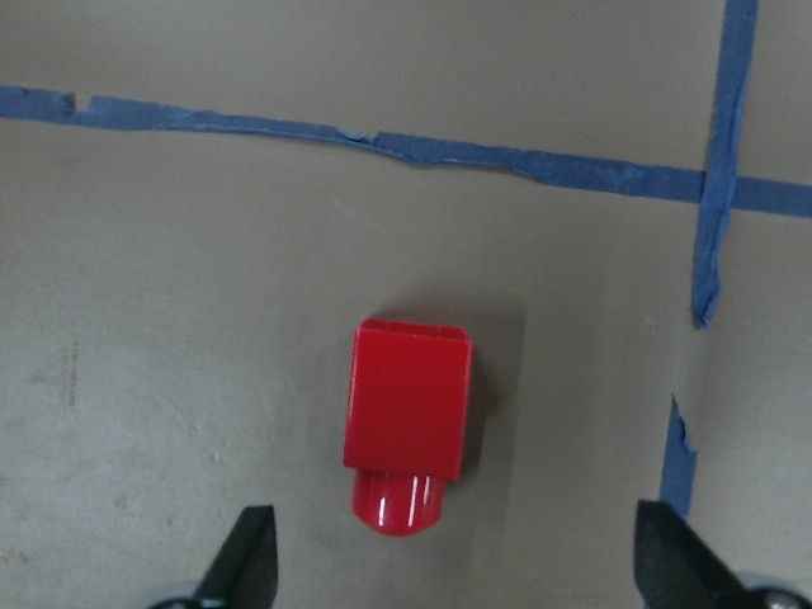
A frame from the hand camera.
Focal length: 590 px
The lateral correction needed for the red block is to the left.
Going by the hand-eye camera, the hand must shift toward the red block up.
